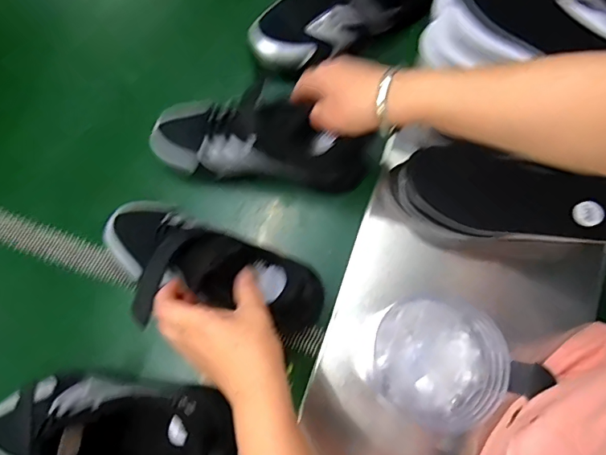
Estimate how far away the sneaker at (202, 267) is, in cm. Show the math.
Opposite edges: (117, 261), (316, 274)
Physical size across the view: about 18.7 cm
Size in pixels = sqrt((316 - 117)^2 + (274 - 261)^2) = 199 px
Focal length: about 460 px
Distance = focal length * physical size / size in pixels = 460 * 18.7 / 199 = 43.2 cm
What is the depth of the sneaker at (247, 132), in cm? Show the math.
Opposite edges: (156, 121), (367, 146)
Physical size across the view: about 21.6 cm
Size in pixels = sqrt((367 - 156)^2 + (146 - 121)^2) = 212 px
Distance = focal length * physical size / size in pixels = 460 * 21.6 / 212 = 46.9 cm
